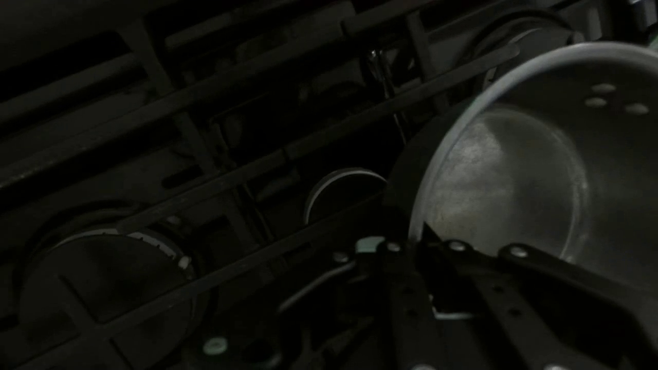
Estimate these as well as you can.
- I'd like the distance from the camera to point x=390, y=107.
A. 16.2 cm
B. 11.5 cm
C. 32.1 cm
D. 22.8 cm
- D
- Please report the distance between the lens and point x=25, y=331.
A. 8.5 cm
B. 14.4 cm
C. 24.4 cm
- C
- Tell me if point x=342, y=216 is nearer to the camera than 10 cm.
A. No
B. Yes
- A
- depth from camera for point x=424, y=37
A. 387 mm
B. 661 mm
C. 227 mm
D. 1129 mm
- C
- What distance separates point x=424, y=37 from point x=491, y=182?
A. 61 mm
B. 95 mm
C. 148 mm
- B
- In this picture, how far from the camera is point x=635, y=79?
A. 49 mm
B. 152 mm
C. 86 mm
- B
